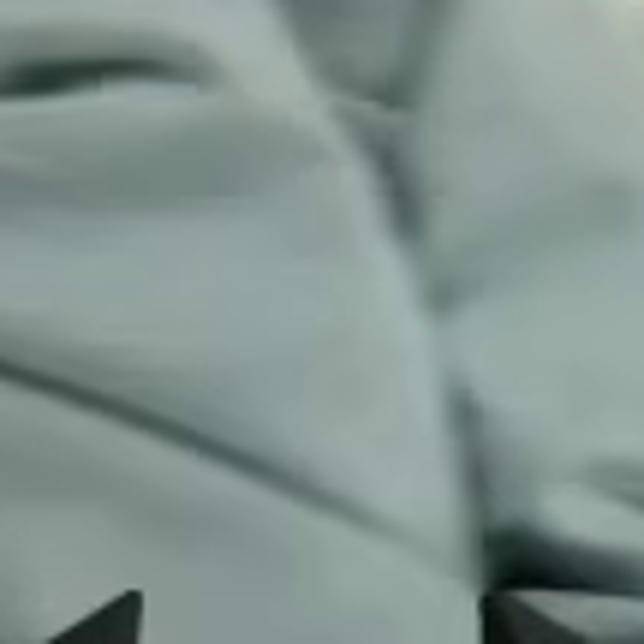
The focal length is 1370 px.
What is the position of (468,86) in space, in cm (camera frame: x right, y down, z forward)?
(3.3, -5.3, 30.9)

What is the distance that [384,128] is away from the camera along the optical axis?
0.31 meters

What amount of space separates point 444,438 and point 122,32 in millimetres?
111

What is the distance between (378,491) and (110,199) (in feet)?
0.28

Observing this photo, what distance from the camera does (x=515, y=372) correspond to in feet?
1.01

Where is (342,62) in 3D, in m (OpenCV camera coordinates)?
(0.005, -0.059, 0.311)

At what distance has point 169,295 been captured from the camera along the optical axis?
0.29m

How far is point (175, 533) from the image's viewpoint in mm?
281

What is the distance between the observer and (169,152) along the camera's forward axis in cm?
28.7

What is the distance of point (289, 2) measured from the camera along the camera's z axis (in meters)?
0.31

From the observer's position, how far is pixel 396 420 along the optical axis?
29.4cm

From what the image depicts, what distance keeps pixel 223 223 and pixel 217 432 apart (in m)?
0.04

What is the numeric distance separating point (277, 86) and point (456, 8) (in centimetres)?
4.7

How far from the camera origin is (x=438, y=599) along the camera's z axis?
0.29 m

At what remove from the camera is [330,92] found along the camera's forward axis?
30.5cm

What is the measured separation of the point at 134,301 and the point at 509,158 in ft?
0.30

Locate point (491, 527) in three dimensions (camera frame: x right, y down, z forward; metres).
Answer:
(0.037, 0.045, 0.299)
